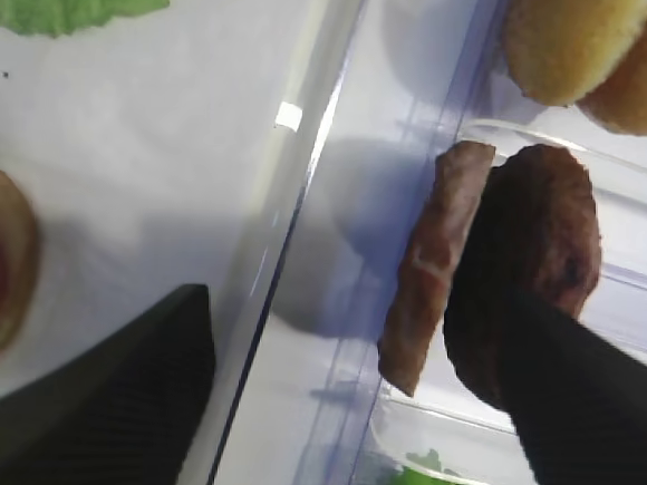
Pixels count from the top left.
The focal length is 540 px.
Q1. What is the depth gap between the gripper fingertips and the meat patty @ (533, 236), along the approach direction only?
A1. 1.9 in

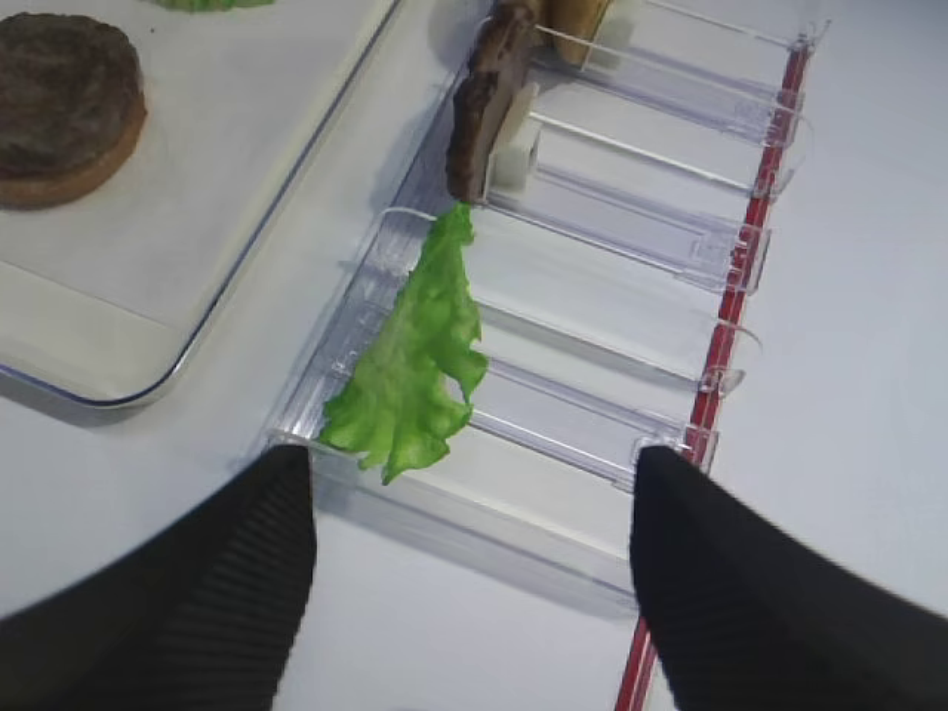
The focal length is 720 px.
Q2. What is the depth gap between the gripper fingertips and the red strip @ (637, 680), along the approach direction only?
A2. 4.4 in

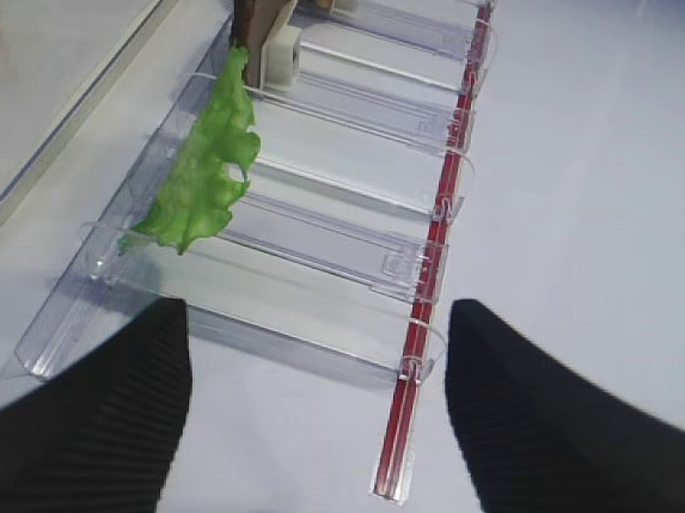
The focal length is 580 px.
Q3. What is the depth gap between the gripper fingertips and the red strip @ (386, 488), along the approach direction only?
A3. 3.7 in

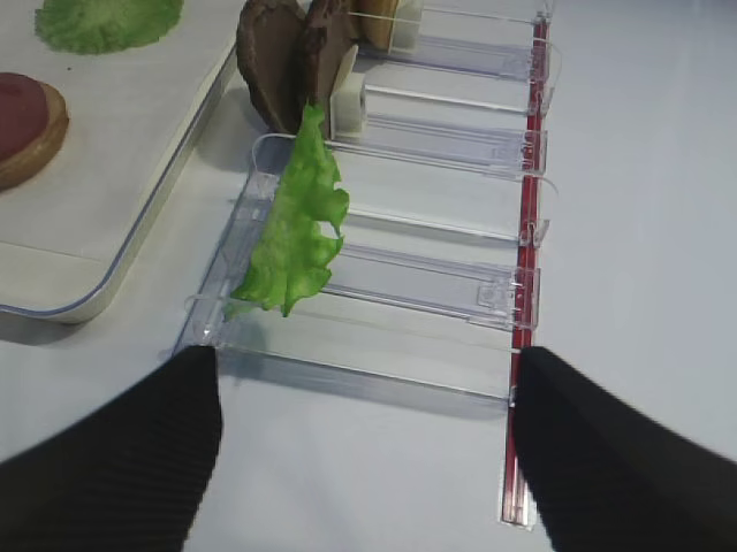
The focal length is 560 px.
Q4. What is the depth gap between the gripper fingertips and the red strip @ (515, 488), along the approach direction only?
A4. 4.0 in

